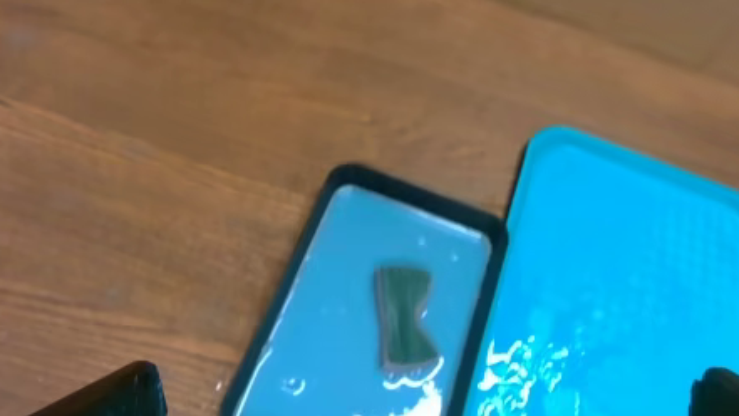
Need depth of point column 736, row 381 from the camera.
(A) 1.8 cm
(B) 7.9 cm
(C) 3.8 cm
B
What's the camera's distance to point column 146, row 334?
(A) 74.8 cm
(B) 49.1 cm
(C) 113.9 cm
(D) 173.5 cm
B
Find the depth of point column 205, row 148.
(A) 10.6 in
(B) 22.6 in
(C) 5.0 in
B
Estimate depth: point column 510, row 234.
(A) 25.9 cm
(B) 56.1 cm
B
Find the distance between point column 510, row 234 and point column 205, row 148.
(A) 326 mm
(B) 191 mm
A
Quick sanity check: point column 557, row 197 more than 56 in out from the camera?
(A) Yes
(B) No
B
